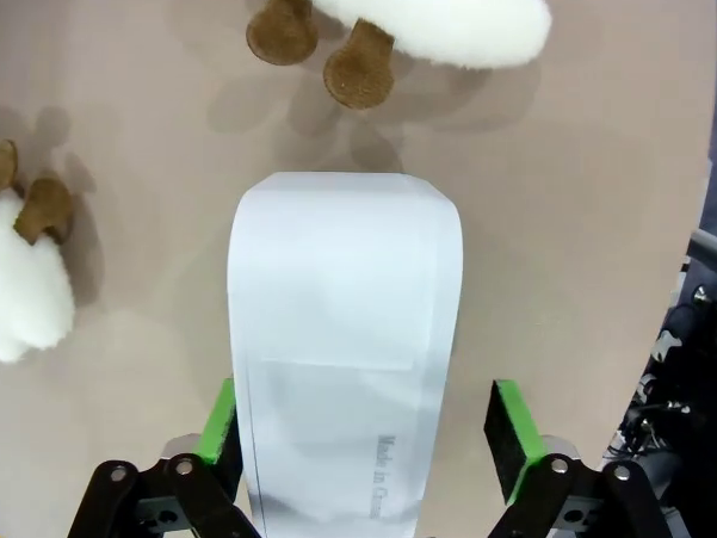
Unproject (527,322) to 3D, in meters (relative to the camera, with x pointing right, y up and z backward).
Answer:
(0.068, -0.021, -0.163)

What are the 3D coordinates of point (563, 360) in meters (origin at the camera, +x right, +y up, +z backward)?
(0.089, -0.039, -0.169)

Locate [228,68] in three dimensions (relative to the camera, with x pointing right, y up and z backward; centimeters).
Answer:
(-4.4, 6.8, -13.0)

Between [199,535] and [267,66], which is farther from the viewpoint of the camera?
[267,66]

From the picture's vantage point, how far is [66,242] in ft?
0.49

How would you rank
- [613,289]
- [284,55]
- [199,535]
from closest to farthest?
[199,535], [284,55], [613,289]

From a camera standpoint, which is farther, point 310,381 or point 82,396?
point 82,396

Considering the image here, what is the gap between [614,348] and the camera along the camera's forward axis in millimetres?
168

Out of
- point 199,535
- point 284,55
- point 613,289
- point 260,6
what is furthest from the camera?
point 613,289

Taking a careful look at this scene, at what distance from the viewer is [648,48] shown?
0.13 m

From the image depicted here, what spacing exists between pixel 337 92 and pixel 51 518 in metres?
0.33

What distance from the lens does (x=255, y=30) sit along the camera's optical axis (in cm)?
9.7

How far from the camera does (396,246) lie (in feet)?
0.27

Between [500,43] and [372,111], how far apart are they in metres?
0.05

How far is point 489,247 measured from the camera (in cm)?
15.2

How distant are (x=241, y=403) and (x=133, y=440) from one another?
13.8 centimetres

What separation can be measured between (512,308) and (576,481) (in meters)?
0.08

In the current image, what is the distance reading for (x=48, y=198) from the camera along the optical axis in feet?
0.41

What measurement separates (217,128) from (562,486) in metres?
0.15

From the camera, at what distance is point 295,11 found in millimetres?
99

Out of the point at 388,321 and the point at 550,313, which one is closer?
the point at 388,321

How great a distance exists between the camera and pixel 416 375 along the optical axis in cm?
8.7

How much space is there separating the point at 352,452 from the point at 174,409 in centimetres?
11.7
